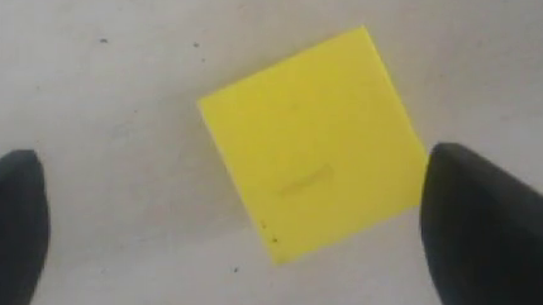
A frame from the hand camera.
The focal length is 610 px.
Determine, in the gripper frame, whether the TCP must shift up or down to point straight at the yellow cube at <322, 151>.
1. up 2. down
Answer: 2. down
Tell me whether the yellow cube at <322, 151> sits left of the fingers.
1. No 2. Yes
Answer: 1. No
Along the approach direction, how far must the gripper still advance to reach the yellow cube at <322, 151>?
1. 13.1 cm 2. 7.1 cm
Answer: 2. 7.1 cm
